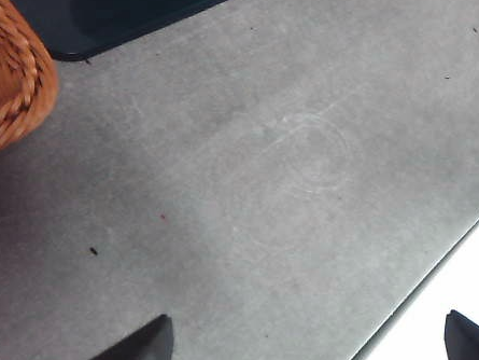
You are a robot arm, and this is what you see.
fingertip-to-basket at (6, 72) displacement = Left by 15 centimetres / up by 5 centimetres / forward by 14 centimetres
